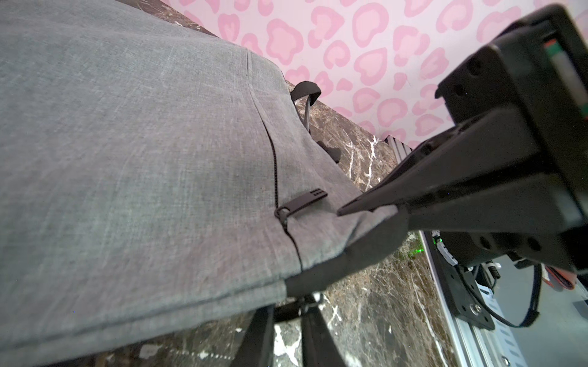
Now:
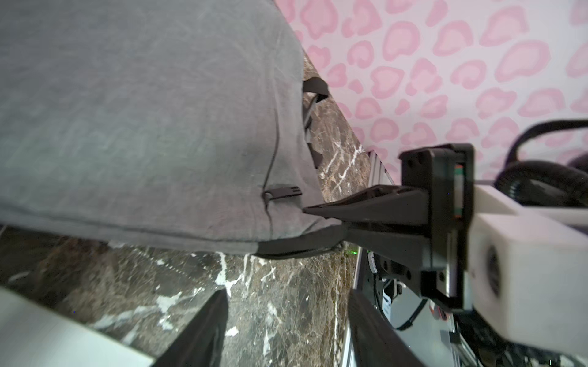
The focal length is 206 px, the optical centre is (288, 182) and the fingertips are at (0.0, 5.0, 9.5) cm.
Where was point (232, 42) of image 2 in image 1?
[202, 83]
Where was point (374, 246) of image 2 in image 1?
[458, 221]
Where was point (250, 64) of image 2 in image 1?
[227, 95]
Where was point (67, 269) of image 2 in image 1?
out of view
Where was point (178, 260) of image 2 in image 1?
[222, 344]
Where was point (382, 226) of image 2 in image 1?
[458, 189]
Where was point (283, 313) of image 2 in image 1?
[369, 361]
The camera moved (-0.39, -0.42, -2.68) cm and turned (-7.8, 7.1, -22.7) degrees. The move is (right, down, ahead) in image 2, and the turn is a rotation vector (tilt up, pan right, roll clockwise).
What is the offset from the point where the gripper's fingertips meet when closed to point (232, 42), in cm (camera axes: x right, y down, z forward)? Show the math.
Same point in image 1: (202, 83)
Lens distortion: small, but non-square pixels can throw off triangulation
Estimated depth ≈ 21.9 cm
Right of the camera ≈ -5.9 cm
Down from the camera ≈ -14.0 cm
Offset = (right, down, depth) - fingertips = (-5.9, -14.0, 21.9) - (0.0, 5.0, 9.5) = (-5.9, -19.0, 12.4) cm
Between the fingers? no
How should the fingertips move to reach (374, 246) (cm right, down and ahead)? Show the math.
Same point in image 1: (458, 221)
Lens distortion: small, but non-square pixels can throw off triangulation
Estimated depth ≈ 13.3 cm
Right of the camera ≈ 5.6 cm
Down from the camera ≈ 3.9 cm
Offset = (right, down, depth) - fingertips = (5.6, 3.9, 13.3) - (0.0, 5.0, 9.5) = (5.6, -1.1, 3.8) cm
Between the fingers? no
